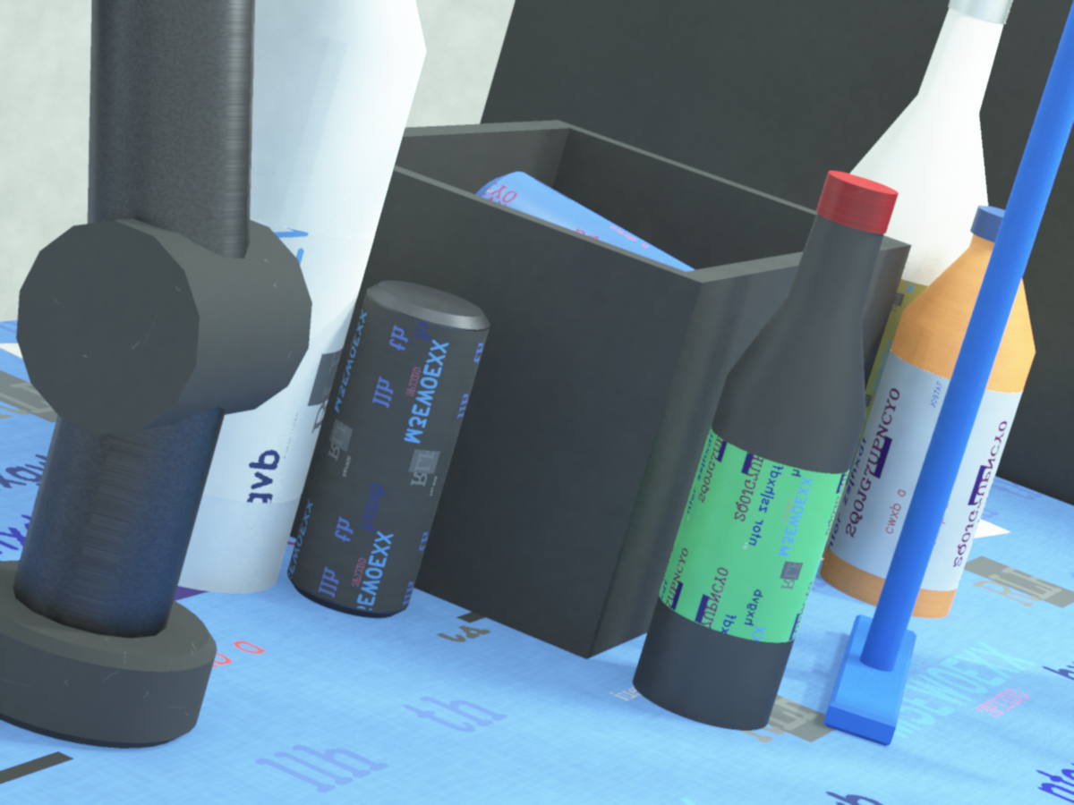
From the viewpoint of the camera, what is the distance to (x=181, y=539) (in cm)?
116.6

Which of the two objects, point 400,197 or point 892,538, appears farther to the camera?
point 892,538

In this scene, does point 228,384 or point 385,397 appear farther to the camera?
point 385,397

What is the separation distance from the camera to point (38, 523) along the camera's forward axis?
1.163m

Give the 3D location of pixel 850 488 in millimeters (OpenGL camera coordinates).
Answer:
(156, -43, -1655)

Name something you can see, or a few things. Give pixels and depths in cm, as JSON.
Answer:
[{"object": "can", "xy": [387, 449], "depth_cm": 136.2}]

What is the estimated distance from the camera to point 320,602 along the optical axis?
1381 mm

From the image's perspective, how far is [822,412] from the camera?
1.349 metres

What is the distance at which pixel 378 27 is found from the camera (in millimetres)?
1314

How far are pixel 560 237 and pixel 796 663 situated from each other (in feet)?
0.786

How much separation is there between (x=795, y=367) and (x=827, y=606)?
29.1 centimetres

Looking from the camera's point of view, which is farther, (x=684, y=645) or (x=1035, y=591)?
(x=1035, y=591)

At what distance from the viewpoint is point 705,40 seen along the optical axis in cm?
208.7

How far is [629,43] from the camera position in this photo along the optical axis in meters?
2.109

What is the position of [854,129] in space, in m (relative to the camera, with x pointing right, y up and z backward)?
(0.196, 0.169, -2.052)

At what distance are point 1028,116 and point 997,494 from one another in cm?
23.0

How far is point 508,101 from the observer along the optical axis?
2.147 meters

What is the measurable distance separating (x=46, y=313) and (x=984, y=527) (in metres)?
0.861
